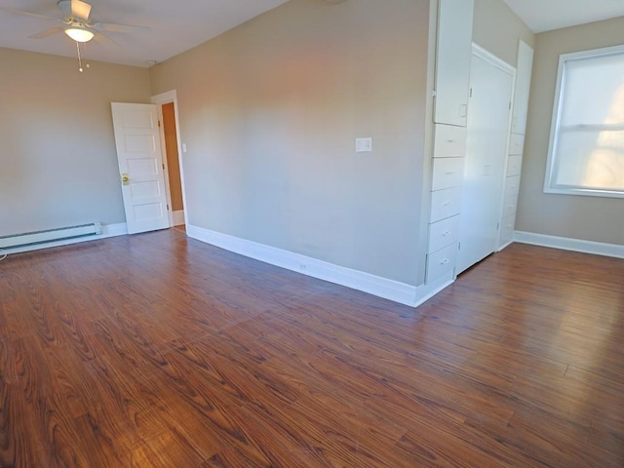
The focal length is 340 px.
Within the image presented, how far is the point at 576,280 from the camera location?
341 cm

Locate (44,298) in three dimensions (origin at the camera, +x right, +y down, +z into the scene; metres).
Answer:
(-2.49, 0.60, 3.18)

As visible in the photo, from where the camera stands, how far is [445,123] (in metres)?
2.77

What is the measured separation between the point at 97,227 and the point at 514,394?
569 cm

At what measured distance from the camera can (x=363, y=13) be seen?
273cm

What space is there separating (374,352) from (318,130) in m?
2.08

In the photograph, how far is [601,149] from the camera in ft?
13.5

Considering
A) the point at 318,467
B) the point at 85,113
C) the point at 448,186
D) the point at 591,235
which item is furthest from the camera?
the point at 85,113

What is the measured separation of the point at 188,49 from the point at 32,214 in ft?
10.4

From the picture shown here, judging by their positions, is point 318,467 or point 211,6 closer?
point 318,467

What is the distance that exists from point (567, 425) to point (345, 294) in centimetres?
180

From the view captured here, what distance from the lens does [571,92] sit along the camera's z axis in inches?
167

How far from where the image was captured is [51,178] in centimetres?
487

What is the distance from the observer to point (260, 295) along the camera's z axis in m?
3.16

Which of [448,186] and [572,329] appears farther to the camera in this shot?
[448,186]

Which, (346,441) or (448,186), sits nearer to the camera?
(346,441)

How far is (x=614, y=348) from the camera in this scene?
225 centimetres

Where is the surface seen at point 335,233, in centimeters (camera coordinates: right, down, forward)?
(23, 0, 334)

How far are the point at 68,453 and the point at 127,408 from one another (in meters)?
0.30

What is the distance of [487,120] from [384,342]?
2.63m

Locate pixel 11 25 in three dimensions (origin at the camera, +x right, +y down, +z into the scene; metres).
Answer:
(-3.14, -2.17, 3.56)

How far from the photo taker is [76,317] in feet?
9.20

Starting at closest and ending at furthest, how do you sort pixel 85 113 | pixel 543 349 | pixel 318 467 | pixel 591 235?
pixel 318 467 < pixel 543 349 < pixel 591 235 < pixel 85 113
